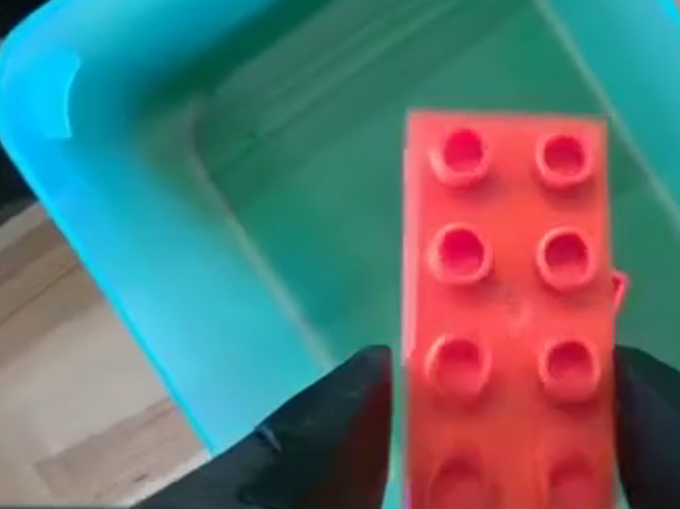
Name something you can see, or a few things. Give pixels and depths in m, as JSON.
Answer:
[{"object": "teal bin", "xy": [92, 52], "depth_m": 0.166}]

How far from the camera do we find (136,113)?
0.648 ft

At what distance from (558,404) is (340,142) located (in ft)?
0.399

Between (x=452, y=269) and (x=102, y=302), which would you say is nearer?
(x=452, y=269)

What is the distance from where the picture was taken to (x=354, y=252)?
0.201 m

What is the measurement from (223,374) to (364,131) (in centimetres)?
7.8

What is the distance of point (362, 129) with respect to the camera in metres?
0.196

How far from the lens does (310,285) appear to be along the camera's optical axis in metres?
0.205

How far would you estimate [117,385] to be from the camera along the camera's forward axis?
0.225 meters

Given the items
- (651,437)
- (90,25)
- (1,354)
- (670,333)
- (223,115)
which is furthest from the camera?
(1,354)

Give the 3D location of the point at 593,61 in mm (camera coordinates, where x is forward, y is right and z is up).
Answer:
(177, 70, 53)

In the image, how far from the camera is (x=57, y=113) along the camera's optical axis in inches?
6.44

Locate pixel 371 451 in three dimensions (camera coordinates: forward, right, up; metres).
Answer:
(0.087, 0.004, -0.026)

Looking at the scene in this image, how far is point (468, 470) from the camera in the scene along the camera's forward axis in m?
0.094

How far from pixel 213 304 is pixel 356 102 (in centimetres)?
6.9

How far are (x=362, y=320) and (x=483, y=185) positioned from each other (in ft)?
0.347

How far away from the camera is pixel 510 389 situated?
95 millimetres

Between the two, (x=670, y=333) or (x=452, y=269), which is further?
(x=670, y=333)
